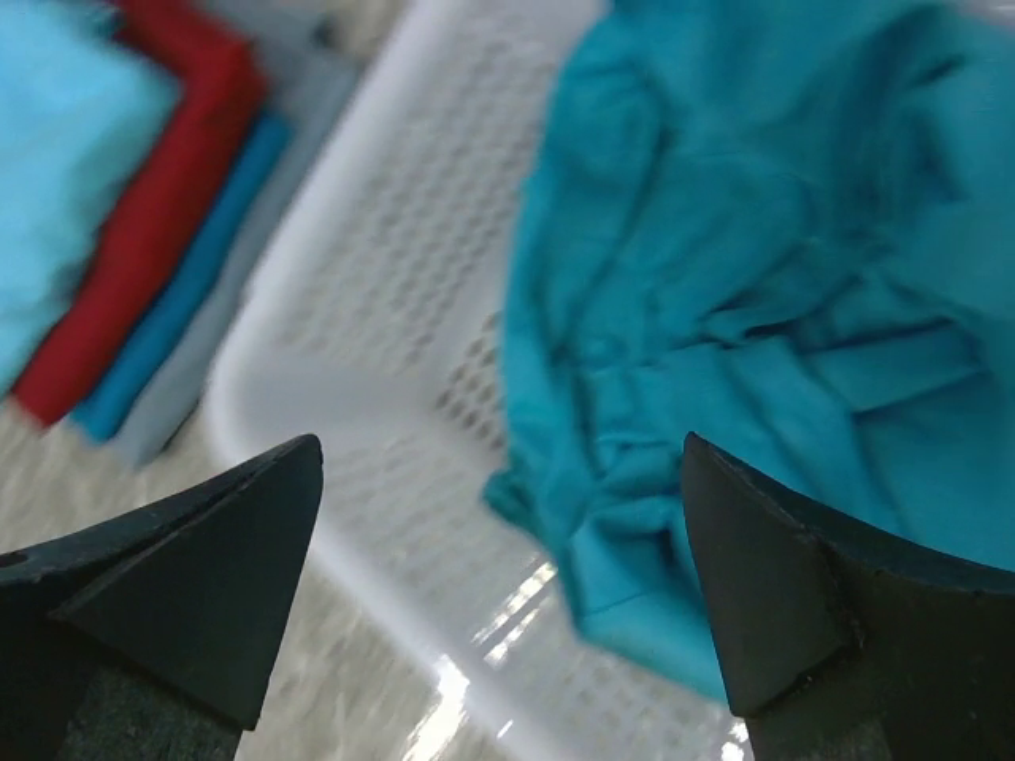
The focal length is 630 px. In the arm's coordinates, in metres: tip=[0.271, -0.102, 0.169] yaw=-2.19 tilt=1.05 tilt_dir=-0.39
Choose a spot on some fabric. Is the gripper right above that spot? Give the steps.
Fabric: at (311, 80)
Where the gripper would land: (620, 456)
Gap right in the picture ≈ -0.157 m
Gap up in the picture ≈ 0.199 m
Picture right, in the arm's axes = (cos(yaw), sin(yaw)) = (cos(-2.19), sin(-2.19)) = (-0.580, -0.814)
Picture up, in the arm's axes = (-sin(yaw), cos(yaw)) = (0.814, -0.580)
Move = gap right * picture right + gap up * picture up = -0.157 * (-0.580, -0.814) + 0.199 * (0.814, -0.580) = (0.253, 0.012) m
Goal = tip + move = (0.271, -0.102) + (0.253, 0.012) = (0.524, -0.090) m
Distance to move = sqrt(0.253^2 + 0.012^2) = 0.253 m
Lined up (within 0.02 m)? 0.253 >= 0.02, so no
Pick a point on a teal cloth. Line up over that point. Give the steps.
Teal cloth: at (156, 333)
Where the gripper would land: (620, 456)
Gap right in the picture ≈ -0.256 m
Gap up in the picture ≈ 0.068 m
Picture right, in the arm's axes = (cos(yaw), sin(yaw)) = (cos(-2.19), sin(-2.19)) = (-0.580, -0.814)
Picture up, in the arm's axes = (-sin(yaw), cos(yaw)) = (0.814, -0.580)
Move = gap right * picture right + gap up * picture up = -0.256 * (-0.580, -0.814) + 0.068 * (0.814, -0.580) = (0.204, 0.169) m
Goal = tip + move = (0.271, -0.102) + (0.204, 0.169) = (0.475, 0.067) m
Distance to move = sqrt(0.204^2 + 0.169^2) = 0.265 m
Lined up already (within 0.02 m)? 0.265 >= 0.02, so no
